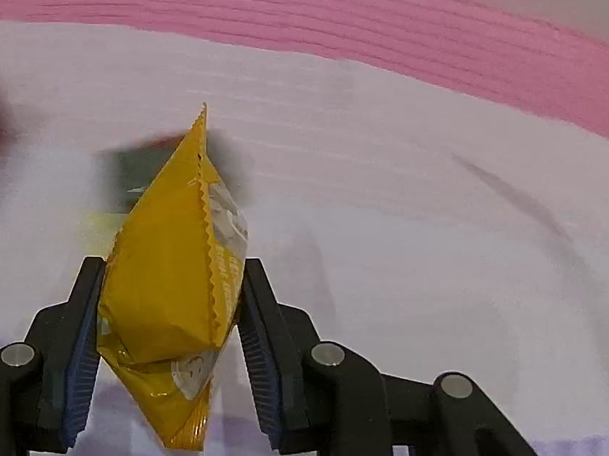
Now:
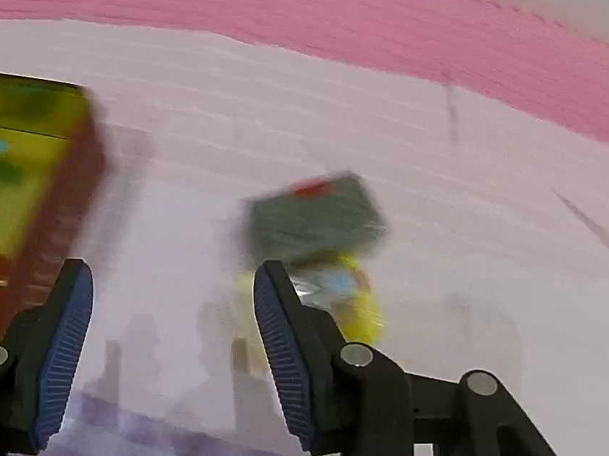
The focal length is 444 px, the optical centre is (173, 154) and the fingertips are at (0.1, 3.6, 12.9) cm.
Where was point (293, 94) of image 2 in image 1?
[179, 70]
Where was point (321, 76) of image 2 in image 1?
[209, 54]
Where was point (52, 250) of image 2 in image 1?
out of view
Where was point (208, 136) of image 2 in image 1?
[93, 108]
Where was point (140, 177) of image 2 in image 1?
[28, 144]
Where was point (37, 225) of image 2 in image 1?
out of view
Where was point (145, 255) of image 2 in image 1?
[20, 204]
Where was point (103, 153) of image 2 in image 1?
out of view
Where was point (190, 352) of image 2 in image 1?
[47, 284]
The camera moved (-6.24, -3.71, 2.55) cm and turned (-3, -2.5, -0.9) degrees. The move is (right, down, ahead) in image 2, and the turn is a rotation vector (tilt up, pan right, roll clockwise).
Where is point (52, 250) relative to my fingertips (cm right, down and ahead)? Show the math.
Same point in image 1: out of view, so can't triangulate
Estimated depth ≈ 20.8 cm
Right of the camera ≈ -5.9 cm
Down from the camera ≈ 4.7 cm
From the fingertips = (right, down, depth) - fingertips = (-5.9, 4.7, 20.8) - (0.1, 3.6, 12.9) = (-6.0, 1.1, 7.9) cm
Between the fingers? no
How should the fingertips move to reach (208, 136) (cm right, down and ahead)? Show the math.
Same point in image 1: (93, 108)
Lens distortion: small
With the camera's turn undone = (93, 108) rotated by (3, 2.5, 0.9) degrees = (113, 84)
Disparity in x = 113 - 208 = -95 px
Pixels from centre = 113 - 173 = -60 px
Depth = (focal length · move right - pixels from centre · move ahead) / disparity = (444 · (-6.24) - (-60) · 2.55) / (-95) = (-2770.56 - (-153)) / (-95) = -2617.56 / (-95) = 27.6 cm
Right of the camera = (x - centre x) · depth / focal length = (208 - 173) · 27.6 / 444 = 2.2 cm
Down from the camera = (y - centre y) · depth / focal length = (136 - 154) · 27.6 / 444 = -1.1 cm
From the fingertips = (right, down, depth) - fingertips = (2.2, -1.1, 27.6) - (0.1, 3.6, 12.9) = (2.1, -4.7, 14.7) cm
Between the fingers? no
